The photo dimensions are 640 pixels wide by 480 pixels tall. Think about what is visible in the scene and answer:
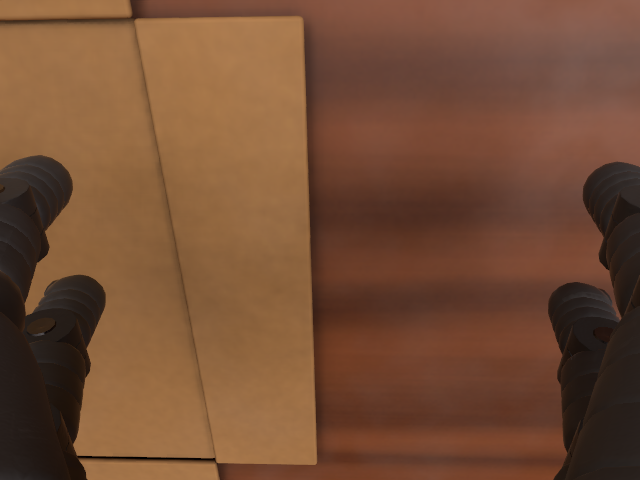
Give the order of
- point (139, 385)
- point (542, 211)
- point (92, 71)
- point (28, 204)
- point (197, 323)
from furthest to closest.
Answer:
1. point (139, 385)
2. point (197, 323)
3. point (542, 211)
4. point (92, 71)
5. point (28, 204)

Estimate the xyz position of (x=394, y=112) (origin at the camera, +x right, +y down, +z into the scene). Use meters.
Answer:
(0.024, -0.041, 0.158)

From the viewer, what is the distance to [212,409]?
0.219m

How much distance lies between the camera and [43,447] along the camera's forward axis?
0.171 feet

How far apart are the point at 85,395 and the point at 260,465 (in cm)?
9.2

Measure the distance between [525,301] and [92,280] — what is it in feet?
0.516

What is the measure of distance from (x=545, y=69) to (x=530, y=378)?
0.431 feet

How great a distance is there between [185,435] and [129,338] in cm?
6.2

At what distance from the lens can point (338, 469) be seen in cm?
24.7

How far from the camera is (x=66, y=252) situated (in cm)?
18.4

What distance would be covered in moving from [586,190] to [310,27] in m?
0.090

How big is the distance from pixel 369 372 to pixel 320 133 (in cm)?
11.0

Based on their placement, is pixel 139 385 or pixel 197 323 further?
pixel 139 385

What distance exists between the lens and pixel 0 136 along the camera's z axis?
0.532 feet

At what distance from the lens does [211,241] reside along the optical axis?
0.579 ft

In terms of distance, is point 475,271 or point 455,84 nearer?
point 455,84

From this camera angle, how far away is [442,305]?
0.195 m

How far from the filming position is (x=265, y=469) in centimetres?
24.9

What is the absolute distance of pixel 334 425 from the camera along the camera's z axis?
23.1 centimetres

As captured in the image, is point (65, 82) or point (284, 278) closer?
point (65, 82)

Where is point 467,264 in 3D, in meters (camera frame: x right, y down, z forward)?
(0.056, 0.009, 0.185)

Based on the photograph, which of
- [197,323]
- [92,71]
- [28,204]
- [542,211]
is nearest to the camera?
[28,204]

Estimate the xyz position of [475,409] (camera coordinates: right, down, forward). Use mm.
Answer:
(71, 78, 223)
